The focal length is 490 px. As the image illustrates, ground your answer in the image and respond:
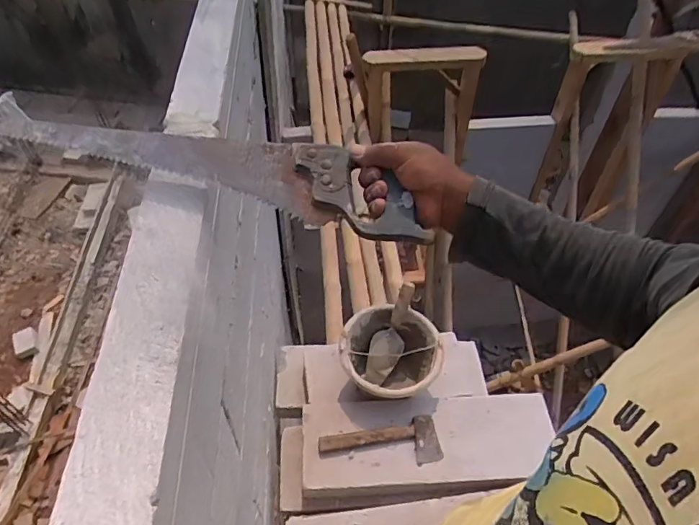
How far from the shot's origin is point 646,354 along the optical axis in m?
0.245

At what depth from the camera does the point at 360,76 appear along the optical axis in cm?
256.8

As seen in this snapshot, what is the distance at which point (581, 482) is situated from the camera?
0.222 metres

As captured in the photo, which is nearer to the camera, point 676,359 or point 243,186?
point 676,359

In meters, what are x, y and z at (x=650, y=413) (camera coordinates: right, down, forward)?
(0.128, 0.064, 0.209)

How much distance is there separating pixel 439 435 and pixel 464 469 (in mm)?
91

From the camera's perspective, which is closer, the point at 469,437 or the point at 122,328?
the point at 122,328

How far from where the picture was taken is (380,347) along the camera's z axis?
1.334 m

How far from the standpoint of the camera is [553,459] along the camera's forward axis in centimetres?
25.2

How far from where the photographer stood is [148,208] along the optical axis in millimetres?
552

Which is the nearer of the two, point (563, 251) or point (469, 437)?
point (563, 251)

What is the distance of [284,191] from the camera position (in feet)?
1.744

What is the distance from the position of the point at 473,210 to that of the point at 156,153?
0.354 metres

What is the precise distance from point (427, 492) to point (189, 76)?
101.0cm

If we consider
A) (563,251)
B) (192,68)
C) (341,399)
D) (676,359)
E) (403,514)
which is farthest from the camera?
(341,399)

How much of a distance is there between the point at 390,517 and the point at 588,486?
97.8cm

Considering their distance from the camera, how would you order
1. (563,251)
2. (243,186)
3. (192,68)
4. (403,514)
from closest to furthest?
(563,251) → (243,186) → (192,68) → (403,514)

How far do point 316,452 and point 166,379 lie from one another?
0.800 metres

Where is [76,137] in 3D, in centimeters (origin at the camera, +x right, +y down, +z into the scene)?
(-32.1, -14.7, 57.9)

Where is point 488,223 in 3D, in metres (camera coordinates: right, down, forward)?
(0.134, -0.037, 0.474)

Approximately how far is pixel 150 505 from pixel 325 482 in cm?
82.7

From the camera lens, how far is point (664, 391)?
21.0 centimetres

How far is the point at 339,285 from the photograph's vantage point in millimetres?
1901
